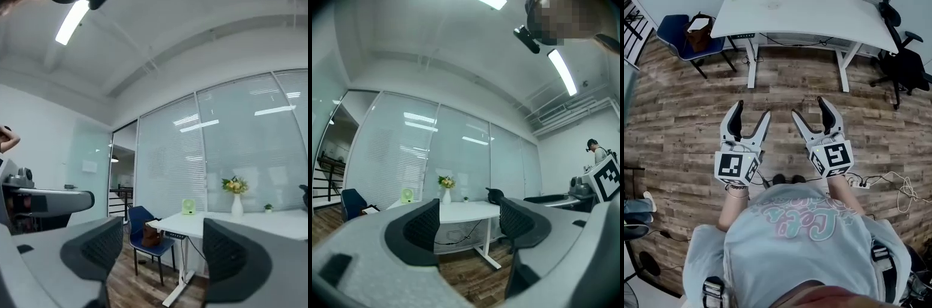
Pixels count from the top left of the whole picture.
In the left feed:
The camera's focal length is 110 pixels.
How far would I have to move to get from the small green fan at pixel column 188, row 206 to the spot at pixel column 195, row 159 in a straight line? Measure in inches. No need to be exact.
Around 21 inches.
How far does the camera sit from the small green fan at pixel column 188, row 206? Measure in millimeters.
Around 996 millimeters.
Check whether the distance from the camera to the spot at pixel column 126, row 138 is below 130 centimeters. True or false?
False.
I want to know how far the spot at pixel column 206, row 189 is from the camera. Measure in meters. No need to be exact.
Around 1.08 meters.
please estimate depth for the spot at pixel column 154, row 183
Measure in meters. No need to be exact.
Around 1.52 meters.
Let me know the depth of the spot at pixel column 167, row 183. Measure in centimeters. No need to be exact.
Around 140 centimeters.
